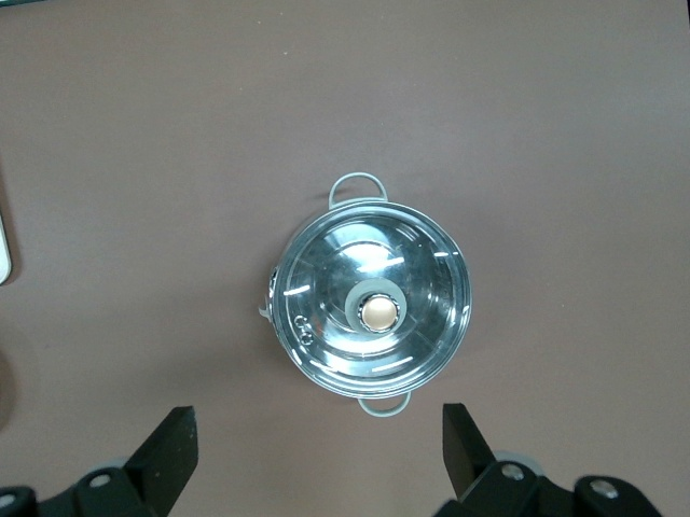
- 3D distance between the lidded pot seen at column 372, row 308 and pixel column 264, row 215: 25.1 centimetres.
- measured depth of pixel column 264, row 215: 61.5 centimetres.
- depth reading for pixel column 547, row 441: 67.7 centimetres.
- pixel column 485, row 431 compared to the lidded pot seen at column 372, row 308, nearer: The lidded pot seen at column 372, row 308.
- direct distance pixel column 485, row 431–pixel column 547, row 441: 10.6 centimetres.
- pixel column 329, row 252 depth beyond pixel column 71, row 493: 48.8 centimetres.
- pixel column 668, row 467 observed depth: 69.7 centimetres.
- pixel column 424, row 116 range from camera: 61.5 centimetres.
